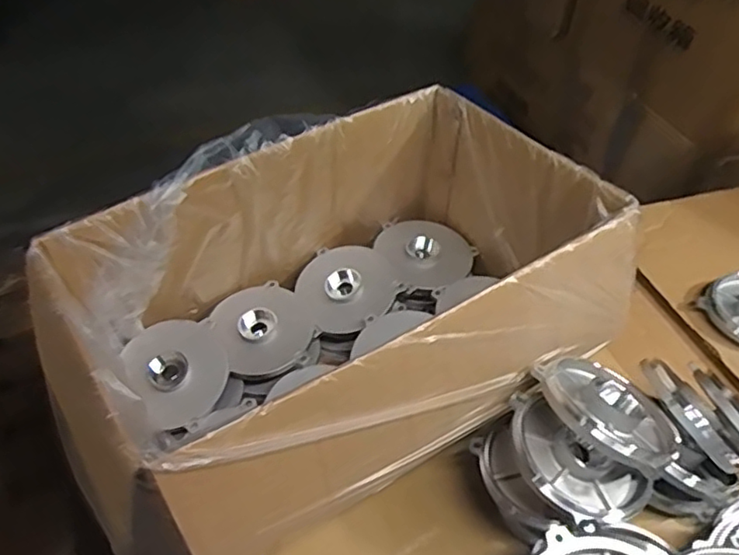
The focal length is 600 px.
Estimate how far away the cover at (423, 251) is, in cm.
69.9
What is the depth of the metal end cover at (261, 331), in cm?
62.8
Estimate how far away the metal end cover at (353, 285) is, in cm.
66.1
